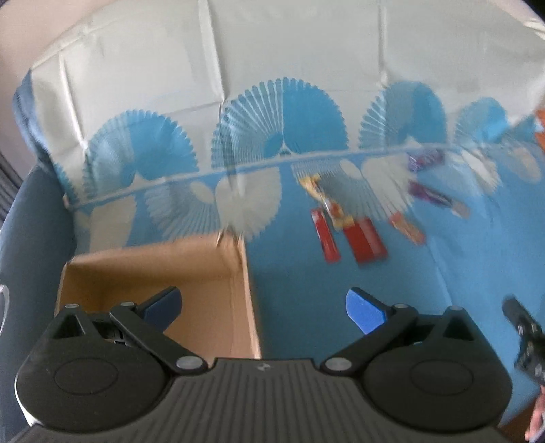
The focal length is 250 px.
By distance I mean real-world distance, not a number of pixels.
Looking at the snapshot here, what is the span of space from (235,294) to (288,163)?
10.79 inches

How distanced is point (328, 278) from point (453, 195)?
0.345m

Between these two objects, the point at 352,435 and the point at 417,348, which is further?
the point at 417,348

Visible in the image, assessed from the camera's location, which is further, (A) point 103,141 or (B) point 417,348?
(A) point 103,141

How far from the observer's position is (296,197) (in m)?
0.471

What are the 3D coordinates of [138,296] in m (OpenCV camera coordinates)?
(-0.209, 0.113, 0.366)

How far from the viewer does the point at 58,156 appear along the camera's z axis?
0.405 meters

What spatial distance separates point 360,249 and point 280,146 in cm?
24.6

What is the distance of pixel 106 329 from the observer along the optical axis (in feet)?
0.256

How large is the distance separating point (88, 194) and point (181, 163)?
9.33 inches

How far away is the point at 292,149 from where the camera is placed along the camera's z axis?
0.481 m

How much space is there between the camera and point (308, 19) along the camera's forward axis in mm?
332

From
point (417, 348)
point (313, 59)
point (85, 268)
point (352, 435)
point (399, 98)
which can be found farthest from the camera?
point (399, 98)

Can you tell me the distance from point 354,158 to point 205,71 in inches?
13.41

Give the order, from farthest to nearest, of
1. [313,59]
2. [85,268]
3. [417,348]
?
[313,59] → [85,268] → [417,348]

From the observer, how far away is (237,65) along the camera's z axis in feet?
1.244

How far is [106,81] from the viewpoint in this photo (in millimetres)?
350

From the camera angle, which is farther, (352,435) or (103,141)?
(103,141)

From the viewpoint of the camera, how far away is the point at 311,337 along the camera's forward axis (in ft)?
1.108

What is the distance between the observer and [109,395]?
39 millimetres

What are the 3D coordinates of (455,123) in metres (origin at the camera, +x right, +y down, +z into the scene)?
(0.487, -0.268, 0.475)

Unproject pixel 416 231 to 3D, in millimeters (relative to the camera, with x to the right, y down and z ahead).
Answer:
(273, 7, 403)

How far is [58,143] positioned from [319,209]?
1.887ft
